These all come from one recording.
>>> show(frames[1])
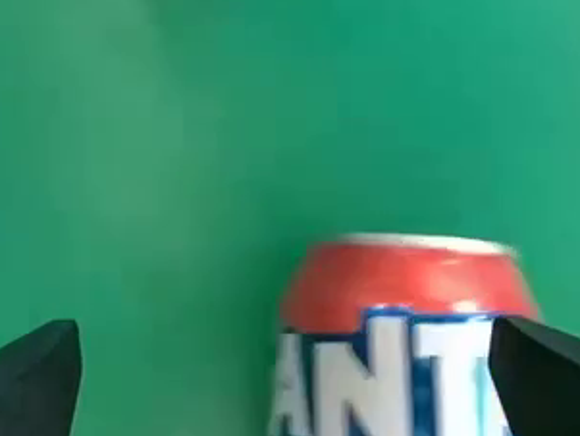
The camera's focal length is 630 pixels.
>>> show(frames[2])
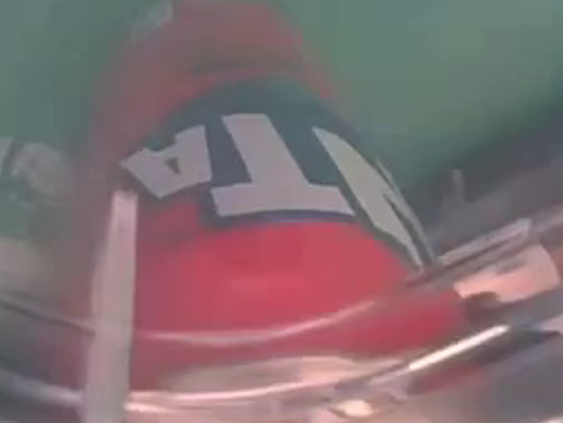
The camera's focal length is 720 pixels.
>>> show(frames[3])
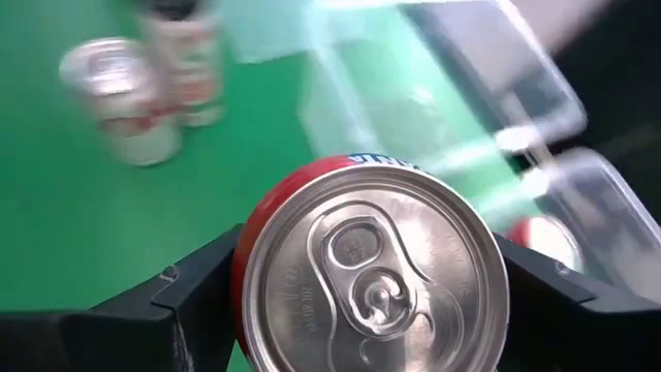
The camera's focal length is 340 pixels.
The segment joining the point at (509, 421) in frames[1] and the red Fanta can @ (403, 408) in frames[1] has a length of 2 inches.
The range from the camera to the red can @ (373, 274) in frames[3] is 3 inches.
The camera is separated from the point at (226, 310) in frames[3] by 3 inches.
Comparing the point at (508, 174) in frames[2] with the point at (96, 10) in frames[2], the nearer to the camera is the point at (96, 10) in frames[2].
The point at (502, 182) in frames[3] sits 19 inches from the camera.
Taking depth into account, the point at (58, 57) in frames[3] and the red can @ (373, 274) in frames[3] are 19 inches apart.
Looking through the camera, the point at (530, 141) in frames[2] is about 8 inches away.
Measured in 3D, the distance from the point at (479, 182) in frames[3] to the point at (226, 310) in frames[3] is 18 inches.
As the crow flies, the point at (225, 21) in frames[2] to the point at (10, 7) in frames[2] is 2 inches.
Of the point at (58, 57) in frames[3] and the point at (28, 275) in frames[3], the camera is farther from the point at (58, 57) in frames[3].
